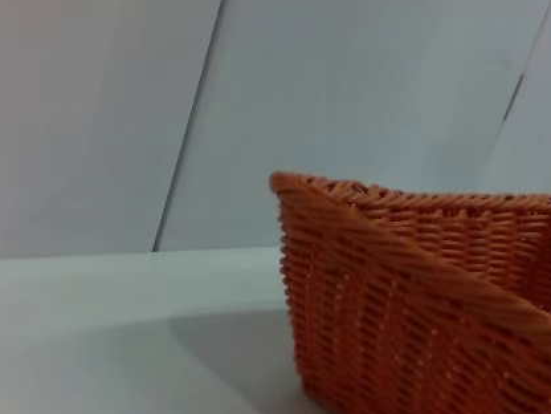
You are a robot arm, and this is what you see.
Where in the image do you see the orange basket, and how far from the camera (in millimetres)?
(443, 357), 351 mm
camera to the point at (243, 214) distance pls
631 mm
